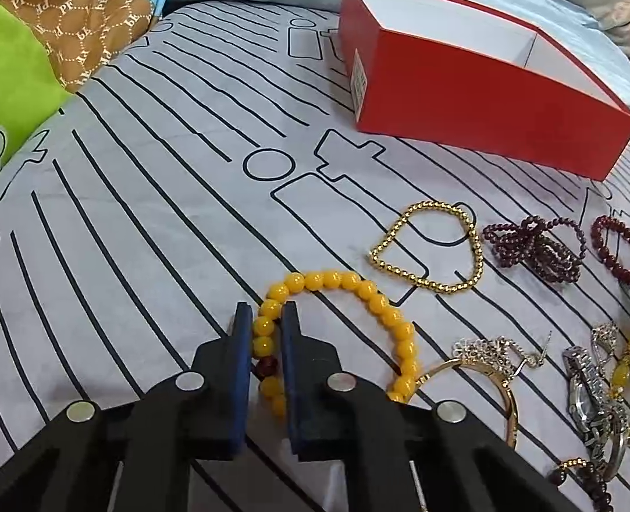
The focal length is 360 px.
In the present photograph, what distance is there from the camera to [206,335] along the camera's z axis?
0.401 ft

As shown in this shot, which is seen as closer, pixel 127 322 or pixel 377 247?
pixel 127 322

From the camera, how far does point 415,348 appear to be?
13.2 centimetres

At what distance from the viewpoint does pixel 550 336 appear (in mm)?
143

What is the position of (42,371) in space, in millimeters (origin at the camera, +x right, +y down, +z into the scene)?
(-98, 46, 99)

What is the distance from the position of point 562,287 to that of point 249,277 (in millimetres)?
162

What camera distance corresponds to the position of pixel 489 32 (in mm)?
293

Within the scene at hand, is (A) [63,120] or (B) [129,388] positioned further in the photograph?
(A) [63,120]

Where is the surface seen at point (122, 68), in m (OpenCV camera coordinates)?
(-0.144, -0.142, 0.216)

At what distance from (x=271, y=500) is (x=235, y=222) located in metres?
0.11

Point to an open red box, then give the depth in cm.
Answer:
(487, 99), 17.9 cm

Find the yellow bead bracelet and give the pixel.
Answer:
(359, 291)

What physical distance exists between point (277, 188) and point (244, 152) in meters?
0.03

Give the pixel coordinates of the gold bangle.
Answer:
[493,390]

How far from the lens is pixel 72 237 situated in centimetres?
13.2

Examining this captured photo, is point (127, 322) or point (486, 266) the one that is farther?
point (486, 266)

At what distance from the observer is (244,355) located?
9.4cm

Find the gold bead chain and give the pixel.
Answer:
[431, 247]

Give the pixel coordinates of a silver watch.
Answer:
(594,395)

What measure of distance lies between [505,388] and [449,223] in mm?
85

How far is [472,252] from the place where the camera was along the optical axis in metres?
0.16

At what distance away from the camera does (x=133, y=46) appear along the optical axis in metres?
0.25
